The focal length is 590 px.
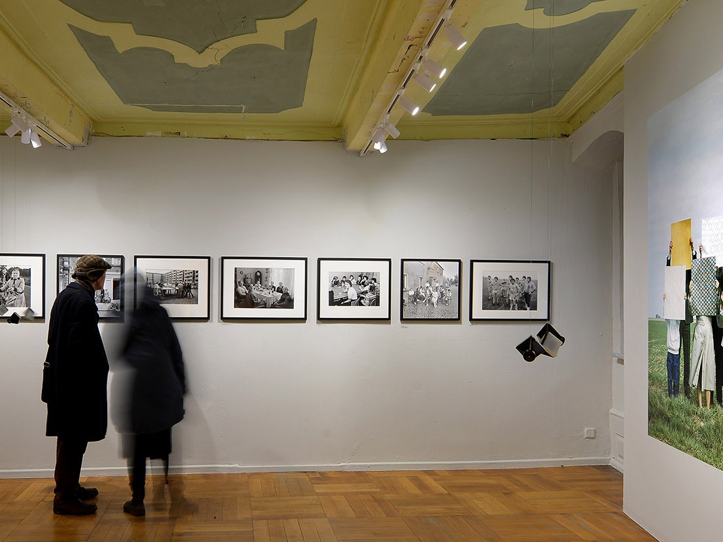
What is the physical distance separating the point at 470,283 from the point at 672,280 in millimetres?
2222

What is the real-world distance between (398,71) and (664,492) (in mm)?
3316

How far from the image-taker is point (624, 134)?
4866 millimetres

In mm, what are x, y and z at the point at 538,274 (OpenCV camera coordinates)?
(1732, 50, 6308)

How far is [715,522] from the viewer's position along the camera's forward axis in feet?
12.0

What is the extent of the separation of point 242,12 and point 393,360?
141 inches

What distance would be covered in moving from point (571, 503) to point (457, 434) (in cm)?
128

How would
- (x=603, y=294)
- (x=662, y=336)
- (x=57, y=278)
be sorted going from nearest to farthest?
(x=662, y=336)
(x=57, y=278)
(x=603, y=294)

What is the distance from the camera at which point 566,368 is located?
20.7 ft

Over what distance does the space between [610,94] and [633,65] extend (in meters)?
0.88

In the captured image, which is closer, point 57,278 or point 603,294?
point 57,278

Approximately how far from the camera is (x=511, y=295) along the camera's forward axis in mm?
6251

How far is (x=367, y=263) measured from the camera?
599cm

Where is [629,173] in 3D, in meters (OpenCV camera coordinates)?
(1.92, -0.71, 4.73)

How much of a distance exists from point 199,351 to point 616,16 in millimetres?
4268

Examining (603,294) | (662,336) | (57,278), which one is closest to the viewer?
(662,336)

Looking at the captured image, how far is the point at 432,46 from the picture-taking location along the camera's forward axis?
354 centimetres

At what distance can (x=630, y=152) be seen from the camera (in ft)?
15.4

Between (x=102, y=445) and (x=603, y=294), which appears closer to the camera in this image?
(x=102, y=445)

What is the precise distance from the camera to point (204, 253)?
18.7 feet

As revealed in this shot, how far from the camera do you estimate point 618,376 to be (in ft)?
20.6

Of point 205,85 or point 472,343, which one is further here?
point 472,343

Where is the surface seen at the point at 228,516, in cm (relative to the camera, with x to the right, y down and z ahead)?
(-105, 191, 437)
